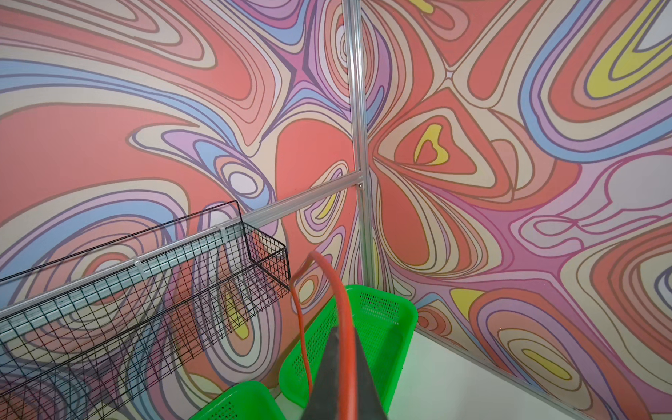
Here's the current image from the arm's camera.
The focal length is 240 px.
How much farther the spot at (416, 371) is than the spot at (549, 79) from the camera: 232 millimeters.
Of the spot at (259, 82) and the spot at (132, 201), the more distant from the viewpoint is the spot at (259, 82).
From the camera's viewpoint, the closer of the spot at (405, 273) and the spot at (605, 233) is the spot at (605, 233).
The photo places the spot at (407, 185) at a depth of 700 millimeters.
